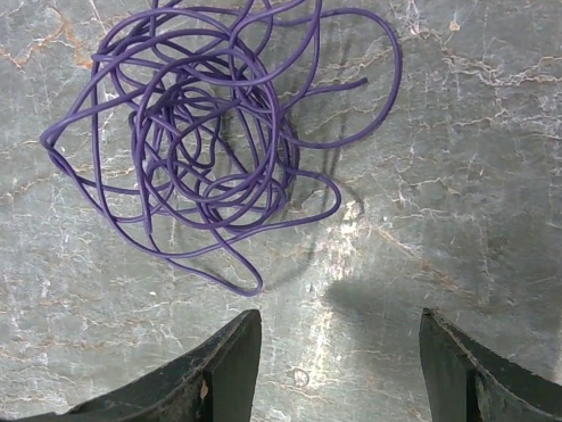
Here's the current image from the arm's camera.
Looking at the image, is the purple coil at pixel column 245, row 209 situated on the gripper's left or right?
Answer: left
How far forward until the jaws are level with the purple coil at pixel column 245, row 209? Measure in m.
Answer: roughly 0.032 m
